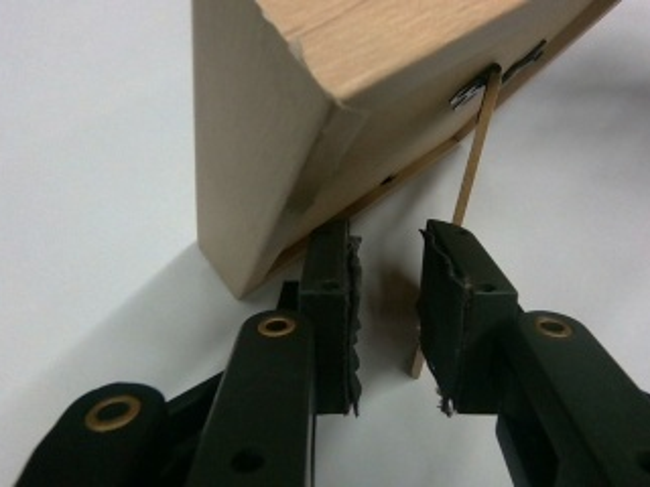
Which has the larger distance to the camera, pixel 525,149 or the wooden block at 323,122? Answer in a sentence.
In this photo, of pixel 525,149 and the wooden block at 323,122, the more distant one is pixel 525,149.
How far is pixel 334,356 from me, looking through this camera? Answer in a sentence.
Pixel 334,356 lies at roughly 7.3 centimeters from the camera.
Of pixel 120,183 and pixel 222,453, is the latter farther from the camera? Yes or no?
no
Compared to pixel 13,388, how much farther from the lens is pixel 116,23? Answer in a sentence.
The extra depth of pixel 116,23 over pixel 13,388 is 10.9 centimeters.
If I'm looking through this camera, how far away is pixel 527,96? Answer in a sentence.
Pixel 527,96 is at a depth of 21.6 centimeters.
